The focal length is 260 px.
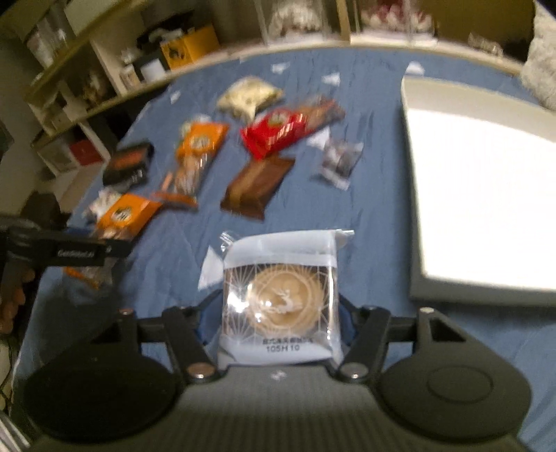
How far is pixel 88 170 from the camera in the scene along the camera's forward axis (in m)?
0.98

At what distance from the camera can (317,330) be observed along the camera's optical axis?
0.12 meters

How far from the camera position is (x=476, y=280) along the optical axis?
134mm

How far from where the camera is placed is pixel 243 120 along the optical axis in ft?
1.14

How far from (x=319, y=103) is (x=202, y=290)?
269 millimetres

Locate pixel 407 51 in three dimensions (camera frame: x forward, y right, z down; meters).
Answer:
(0.383, 0.266, -0.377)

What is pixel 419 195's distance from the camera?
0.18 meters

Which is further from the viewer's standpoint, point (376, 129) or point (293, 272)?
point (376, 129)

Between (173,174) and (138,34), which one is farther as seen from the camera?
(138,34)

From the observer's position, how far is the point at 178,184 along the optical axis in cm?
27.5

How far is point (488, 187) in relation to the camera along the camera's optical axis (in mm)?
212

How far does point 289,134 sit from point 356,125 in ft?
0.30

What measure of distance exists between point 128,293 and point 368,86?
0.44 metres

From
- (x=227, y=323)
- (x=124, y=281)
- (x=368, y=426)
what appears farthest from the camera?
(x=124, y=281)

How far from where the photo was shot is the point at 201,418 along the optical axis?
1.58 inches

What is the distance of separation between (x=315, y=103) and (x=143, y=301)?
31.4 cm

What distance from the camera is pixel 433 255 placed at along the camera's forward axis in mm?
196

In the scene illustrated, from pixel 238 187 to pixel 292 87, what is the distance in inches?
8.71

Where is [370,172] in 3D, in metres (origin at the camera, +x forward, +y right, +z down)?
(0.264, 0.100, -0.068)

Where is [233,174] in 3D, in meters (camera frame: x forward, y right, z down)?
(0.299, -0.054, -0.073)

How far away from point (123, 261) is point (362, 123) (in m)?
0.34

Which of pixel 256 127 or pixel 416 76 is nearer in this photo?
pixel 256 127

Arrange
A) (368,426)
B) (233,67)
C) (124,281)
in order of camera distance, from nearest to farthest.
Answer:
(368,426) < (124,281) < (233,67)
